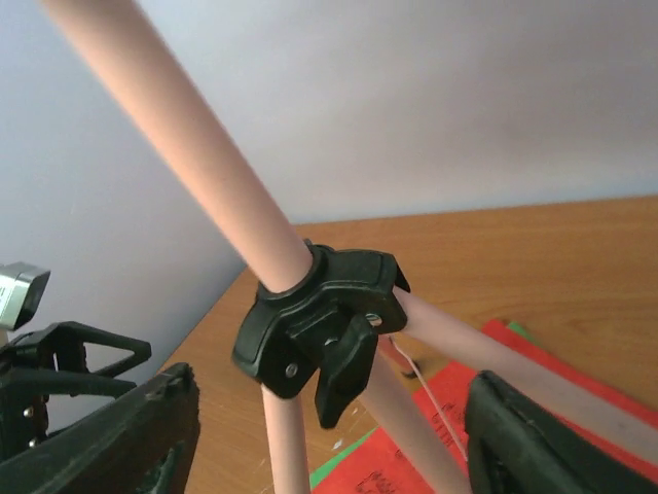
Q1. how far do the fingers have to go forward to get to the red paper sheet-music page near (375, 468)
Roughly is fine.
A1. Still 16 centimetres.

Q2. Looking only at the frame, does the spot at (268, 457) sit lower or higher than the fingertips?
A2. In the frame, the spot at (268, 457) appears lower than the fingertips.

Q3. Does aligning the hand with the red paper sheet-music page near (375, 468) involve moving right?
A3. Yes.

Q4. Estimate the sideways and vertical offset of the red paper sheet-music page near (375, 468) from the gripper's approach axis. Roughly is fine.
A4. It's 4 centimetres right and 28 centimetres down.

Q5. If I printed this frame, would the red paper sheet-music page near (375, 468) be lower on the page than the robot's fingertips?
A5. Yes.

